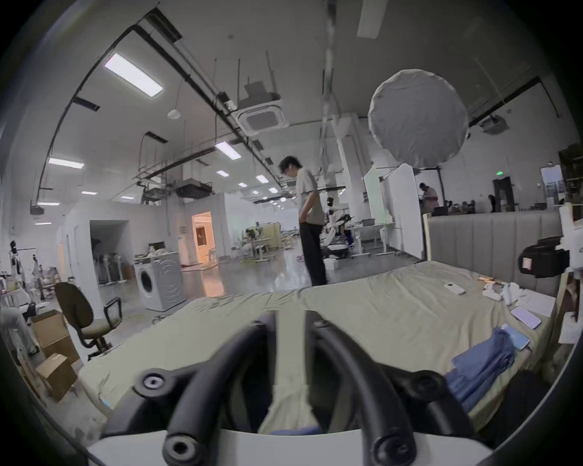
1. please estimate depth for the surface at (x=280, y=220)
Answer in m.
7.87
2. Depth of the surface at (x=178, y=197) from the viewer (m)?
7.03
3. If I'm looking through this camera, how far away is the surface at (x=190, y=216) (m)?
7.30
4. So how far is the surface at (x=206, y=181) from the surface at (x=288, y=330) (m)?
8.35
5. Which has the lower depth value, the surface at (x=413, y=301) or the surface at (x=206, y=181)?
surface at (x=413, y=301)
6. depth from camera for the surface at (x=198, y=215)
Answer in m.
7.31
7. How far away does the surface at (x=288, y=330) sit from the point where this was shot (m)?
0.69
